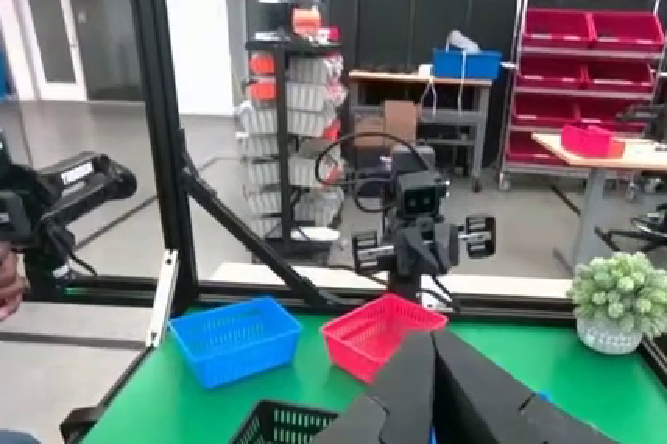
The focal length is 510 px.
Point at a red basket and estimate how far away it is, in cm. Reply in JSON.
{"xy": [365, 335], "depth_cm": 73.5}
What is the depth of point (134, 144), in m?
4.182
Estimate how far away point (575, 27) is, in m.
4.058
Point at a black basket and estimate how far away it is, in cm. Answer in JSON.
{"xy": [281, 424], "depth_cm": 54.5}
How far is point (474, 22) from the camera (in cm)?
420.9
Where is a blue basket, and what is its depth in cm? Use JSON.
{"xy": [237, 355], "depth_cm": 63.8}
